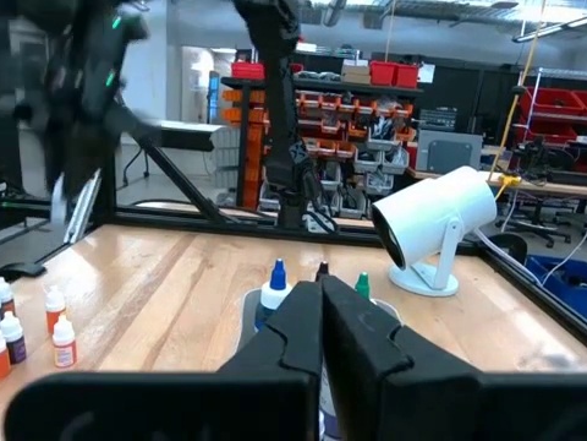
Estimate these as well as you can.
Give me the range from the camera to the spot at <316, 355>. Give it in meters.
~0.064 meters.

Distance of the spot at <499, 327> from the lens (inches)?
~20.1 inches.

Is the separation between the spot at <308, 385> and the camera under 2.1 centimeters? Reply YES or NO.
NO.

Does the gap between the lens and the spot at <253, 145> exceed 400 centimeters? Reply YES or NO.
NO.

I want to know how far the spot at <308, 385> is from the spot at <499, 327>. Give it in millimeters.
~555 millimeters.

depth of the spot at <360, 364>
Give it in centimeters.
~7.0 centimeters.

